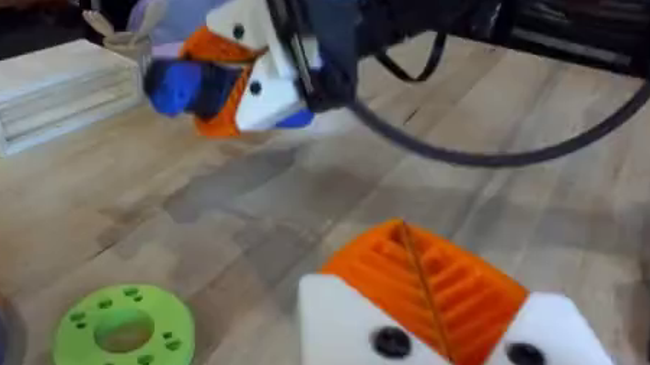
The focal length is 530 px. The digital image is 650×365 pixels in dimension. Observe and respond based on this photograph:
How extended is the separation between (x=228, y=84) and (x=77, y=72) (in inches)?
12.44

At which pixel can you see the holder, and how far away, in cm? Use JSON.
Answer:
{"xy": [87, 351], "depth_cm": 30.6}

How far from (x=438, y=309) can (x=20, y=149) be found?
20.92 inches

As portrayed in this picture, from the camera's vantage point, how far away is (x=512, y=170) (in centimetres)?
58.1

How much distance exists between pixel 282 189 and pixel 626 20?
4.525 feet

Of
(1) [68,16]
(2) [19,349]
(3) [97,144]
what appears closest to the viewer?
(2) [19,349]

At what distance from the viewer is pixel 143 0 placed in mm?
694

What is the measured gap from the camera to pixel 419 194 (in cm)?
52.9

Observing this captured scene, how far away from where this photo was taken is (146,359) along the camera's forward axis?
1.019ft

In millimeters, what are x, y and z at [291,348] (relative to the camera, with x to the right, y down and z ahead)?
(-23, 113, 351)

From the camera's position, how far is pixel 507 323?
0.418 ft

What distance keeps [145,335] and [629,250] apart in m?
0.415

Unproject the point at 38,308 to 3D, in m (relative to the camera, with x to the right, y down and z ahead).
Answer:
(-0.206, 0.090, 0.356)

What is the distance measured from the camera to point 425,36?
37.24 inches

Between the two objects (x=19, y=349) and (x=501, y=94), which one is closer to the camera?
(x=19, y=349)

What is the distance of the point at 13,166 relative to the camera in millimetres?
502

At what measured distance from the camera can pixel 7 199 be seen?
1.500ft

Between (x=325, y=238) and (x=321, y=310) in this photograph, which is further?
(x=325, y=238)
